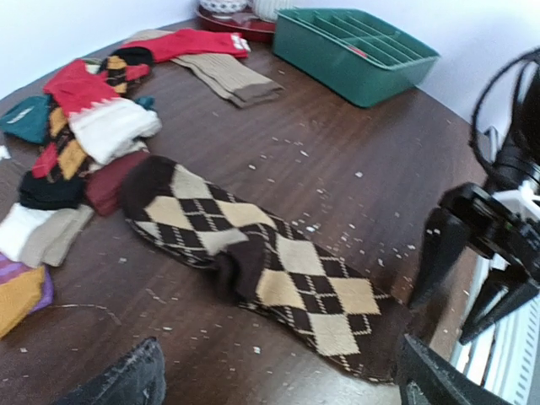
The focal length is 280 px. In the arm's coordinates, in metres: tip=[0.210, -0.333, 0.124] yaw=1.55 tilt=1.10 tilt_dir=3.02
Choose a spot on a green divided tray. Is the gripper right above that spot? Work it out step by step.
Green divided tray: pixel (357, 54)
Going straight down, the gripper lands at: (253, 376)
Error right in the picture ≈ 0.111 m
Error up in the picture ≈ 0.366 m
Picture right, in the arm's axes = (cos(yaw), sin(yaw)) = (cos(1.55), sin(1.55)) = (0.021, 1.000)
Picture up, in the arm's axes = (-sin(yaw), cos(yaw)) = (-1.000, 0.021)
Move = error right × picture right + error up × picture up = 0.111 × (0.021, 1.000) + 0.366 × (-1.000, 0.021) = (-0.364, 0.119) m
New position = tip + move = (0.210, -0.333) + (-0.364, 0.119) = (-0.154, -0.214) m
Distance to move = √((-0.364)² + 0.119²) = 0.383 m
Lined up (within 0.02 m)? 0.383 ≥ 0.02, so no
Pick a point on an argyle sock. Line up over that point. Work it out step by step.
Argyle sock: pixel (283, 278)
Going straight down, the gripper lands at: (253, 376)
Error right in the picture ≈ 0.020 m
Error up in the picture ≈ 0.077 m
Picture right, in the arm's axes = (cos(yaw), sin(yaw)) = (cos(1.55), sin(1.55)) = (0.021, 1.000)
Picture up, in the arm's axes = (-sin(yaw), cos(yaw)) = (-1.000, 0.021)
Move = error right × picture right + error up × picture up = 0.020 × (0.021, 1.000) + 0.077 × (-1.000, 0.021) = (-0.077, 0.022) m
New position = tip + move = (0.210, -0.333) + (-0.077, 0.022) = (0.133, -0.311) m
Distance to move = √((-0.077)² + 0.022²) = 0.080 m
Already lined up (within 0.02 m)? 0.080 ≥ 0.02, so no
